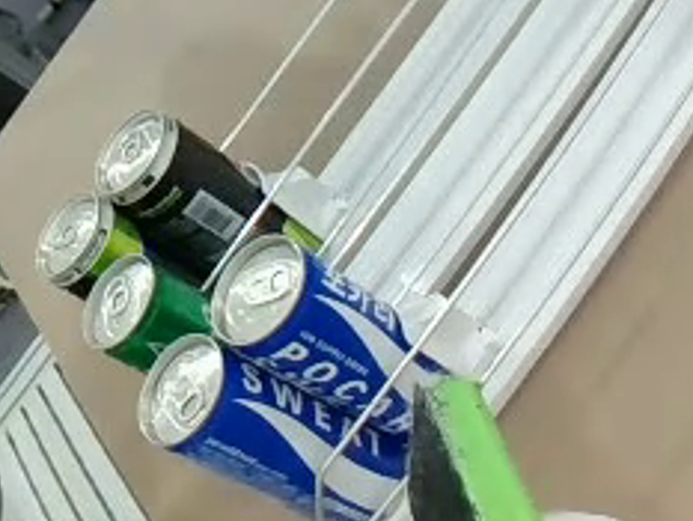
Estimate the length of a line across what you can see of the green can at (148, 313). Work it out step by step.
Actual span ≈ 4.7 cm
Edge pixels: (121, 361), (170, 275)
Span in pixels = √((170 - 121)² + (361 - 275)²) = 99 px
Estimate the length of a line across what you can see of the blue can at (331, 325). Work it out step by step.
Actual span ≈ 5.1 cm
Edge pixels: (294, 383), (358, 286)
Span in pixels = √((358 - 294)² + (383 - 286)²) = 116 px
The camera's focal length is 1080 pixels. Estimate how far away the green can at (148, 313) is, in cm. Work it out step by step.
Depth = focal length · actual span / span in pixels = 1080 · 4.7 / 99 = 51.3 cm
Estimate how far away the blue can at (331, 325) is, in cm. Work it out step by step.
Depth = focal length · actual span / span in pixels = 1080 · 5.1 / 116 = 47.5 cm
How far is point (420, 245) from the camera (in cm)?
58.4
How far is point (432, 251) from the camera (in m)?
0.576
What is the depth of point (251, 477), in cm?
46.6
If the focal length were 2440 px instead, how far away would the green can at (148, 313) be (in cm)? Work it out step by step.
Depth = focal length · actual span / span in pixels = 2440 · 4.7 / 99 = 115.8 cm
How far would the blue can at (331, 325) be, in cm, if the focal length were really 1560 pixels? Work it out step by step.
Depth = focal length · actual span / span in pixels = 1560 · 5.1 / 116 = 68.6 cm
